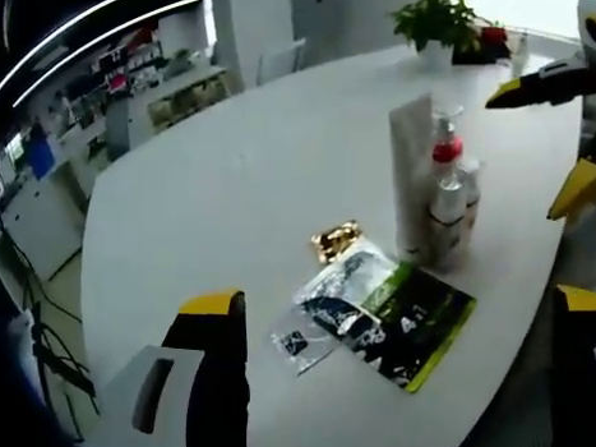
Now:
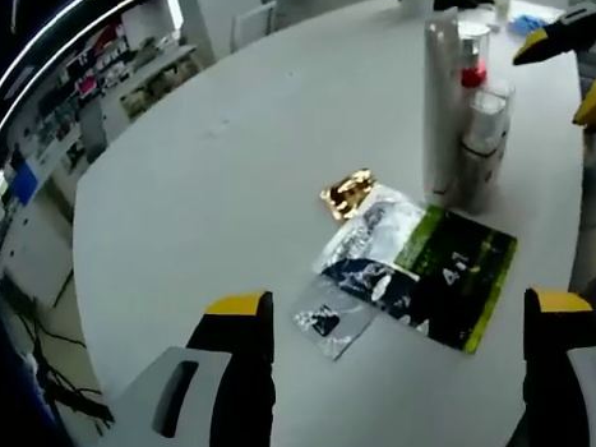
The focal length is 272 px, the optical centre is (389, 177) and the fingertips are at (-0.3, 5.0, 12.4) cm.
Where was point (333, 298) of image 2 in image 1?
[305, 326]
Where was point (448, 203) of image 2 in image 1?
[418, 261]
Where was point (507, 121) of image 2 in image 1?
[475, 193]
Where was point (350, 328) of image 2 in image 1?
[315, 353]
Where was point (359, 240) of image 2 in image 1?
[336, 282]
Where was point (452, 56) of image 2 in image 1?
[419, 138]
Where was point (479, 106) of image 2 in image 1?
[443, 182]
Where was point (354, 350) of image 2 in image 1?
[315, 371]
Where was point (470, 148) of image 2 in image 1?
[435, 217]
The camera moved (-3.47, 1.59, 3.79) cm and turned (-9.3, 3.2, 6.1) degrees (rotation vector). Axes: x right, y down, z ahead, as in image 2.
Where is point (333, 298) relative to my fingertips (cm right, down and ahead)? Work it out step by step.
In image 1: (305, 326)
Lens distortion: too large to triangulate
Estimated depth ≈ 21.3 cm
Right of the camera ≈ -4.8 cm
Down from the camera ≈ 10.3 cm
From the fingertips = (right, down, depth) − fingertips = (-4.8, 10.3, 21.3) − (-0.3, 5.0, 12.4) = (-4.5, 5.3, 8.9) cm
If I closed now, would that point be between the fingertips? no
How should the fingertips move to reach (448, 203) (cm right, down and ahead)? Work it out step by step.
In image 1: (418, 261)
Lens distortion: small
Corrected for the turn = (418, 261) rotated by (9.3, -3.2, -6.1) degrees = (408, 212)
Disparity in x = 408 − 448 = -40 px
Pixels from centre = 408 − 389 = 19 px
Depth = (focal length × move right − pixels from centre × move ahead) / disparity = (272 × (-3.47) − 19 × 3.79) / (-40) = (-943.84 − 72.01) / (-40) = -1015.85 / (-40) = 25.4 cm
Right of the camera ≈ 5.7 cm
Down from the camera ≈ 2.5 cm
From the fingertips = (right, down, depth) − fingertips = (5.7, 2.5, 25.4) − (-0.3, 5.0, 12.4) = (6.0, -2.5, 13.0) cm
If I closed now, would that point be between the fingertips? no
